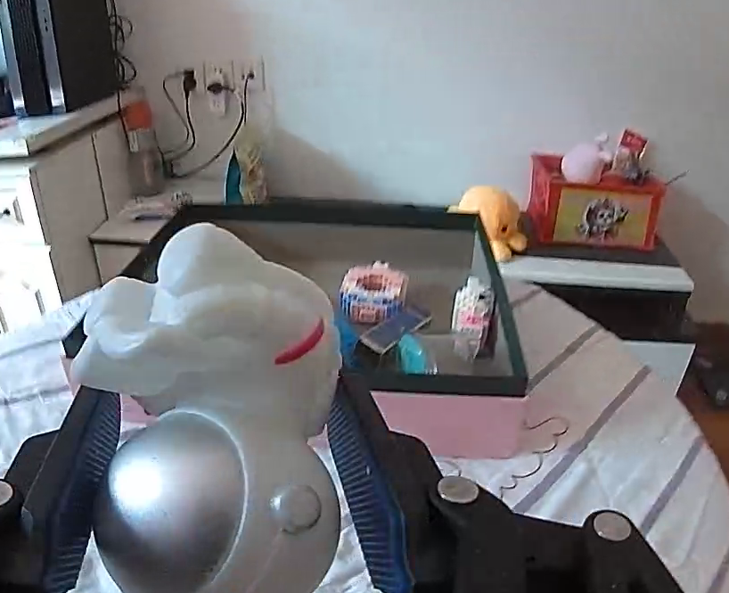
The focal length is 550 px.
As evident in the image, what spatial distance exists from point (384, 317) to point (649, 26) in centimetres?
131.9

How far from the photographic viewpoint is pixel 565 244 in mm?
1291

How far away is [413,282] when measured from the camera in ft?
1.609

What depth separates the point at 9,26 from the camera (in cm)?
98.8

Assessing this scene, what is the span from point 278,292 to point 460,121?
140.0cm

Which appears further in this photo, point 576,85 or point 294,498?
point 576,85

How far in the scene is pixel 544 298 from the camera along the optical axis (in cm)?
47.0

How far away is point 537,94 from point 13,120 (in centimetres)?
136.4

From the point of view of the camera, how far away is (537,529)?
0.078m

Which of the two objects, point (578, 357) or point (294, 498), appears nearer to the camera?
point (294, 498)

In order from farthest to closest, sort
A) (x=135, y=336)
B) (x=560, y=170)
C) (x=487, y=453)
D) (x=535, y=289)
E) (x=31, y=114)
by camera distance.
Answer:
1. (x=560, y=170)
2. (x=31, y=114)
3. (x=535, y=289)
4. (x=487, y=453)
5. (x=135, y=336)

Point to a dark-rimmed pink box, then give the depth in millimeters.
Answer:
(445, 409), 302 millimeters

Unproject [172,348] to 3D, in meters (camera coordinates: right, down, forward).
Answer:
(-0.029, 0.008, 0.081)

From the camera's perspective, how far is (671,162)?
54.15 inches

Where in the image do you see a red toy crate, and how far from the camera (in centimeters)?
(601, 209), 125.2 centimeters

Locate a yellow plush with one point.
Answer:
[489, 209]

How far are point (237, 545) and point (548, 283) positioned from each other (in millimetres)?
1172

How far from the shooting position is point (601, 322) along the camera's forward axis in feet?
4.041

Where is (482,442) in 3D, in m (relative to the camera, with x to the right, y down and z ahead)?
(0.072, 0.085, 0.312)

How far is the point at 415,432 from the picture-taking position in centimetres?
31.1
